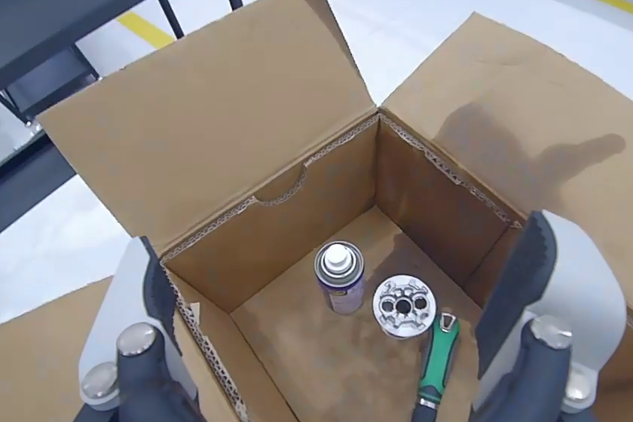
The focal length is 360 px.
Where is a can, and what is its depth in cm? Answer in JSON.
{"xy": [340, 264], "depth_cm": 30.8}
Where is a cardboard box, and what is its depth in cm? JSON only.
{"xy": [246, 145], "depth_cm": 28.5}
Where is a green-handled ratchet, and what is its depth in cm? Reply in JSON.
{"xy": [443, 336], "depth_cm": 34.7}
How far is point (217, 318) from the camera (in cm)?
32.9
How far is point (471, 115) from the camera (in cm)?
29.1
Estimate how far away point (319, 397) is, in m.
0.347
